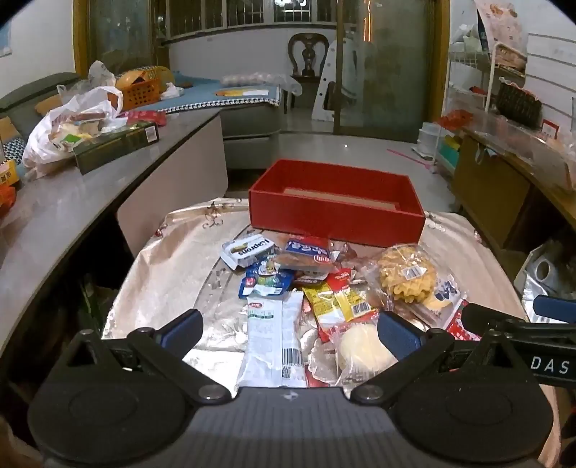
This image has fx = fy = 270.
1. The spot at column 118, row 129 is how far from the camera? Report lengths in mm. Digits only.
473
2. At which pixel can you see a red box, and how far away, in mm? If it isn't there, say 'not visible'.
column 337, row 212, 405 mm
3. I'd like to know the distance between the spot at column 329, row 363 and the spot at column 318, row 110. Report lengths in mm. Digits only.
2342
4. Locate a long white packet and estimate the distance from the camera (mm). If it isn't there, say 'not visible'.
column 270, row 342, 267 mm
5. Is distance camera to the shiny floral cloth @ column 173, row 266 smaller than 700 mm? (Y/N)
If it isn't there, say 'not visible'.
Y
